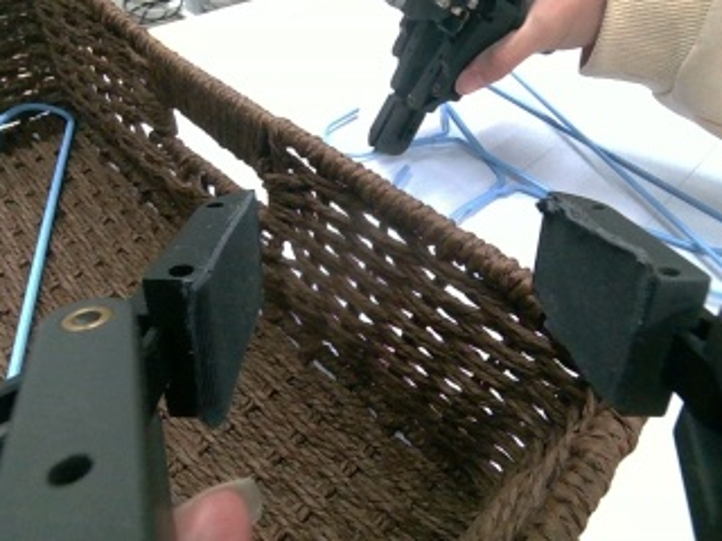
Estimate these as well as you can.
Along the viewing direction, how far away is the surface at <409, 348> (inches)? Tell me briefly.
7.2 inches from the camera.
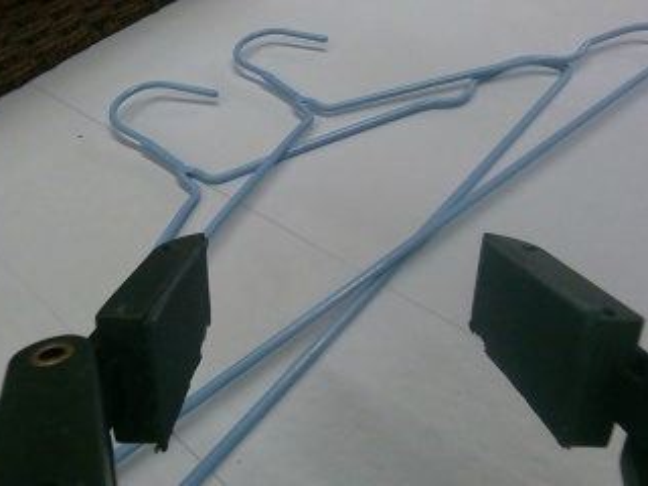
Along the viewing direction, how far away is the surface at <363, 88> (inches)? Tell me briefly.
10.5 inches from the camera.
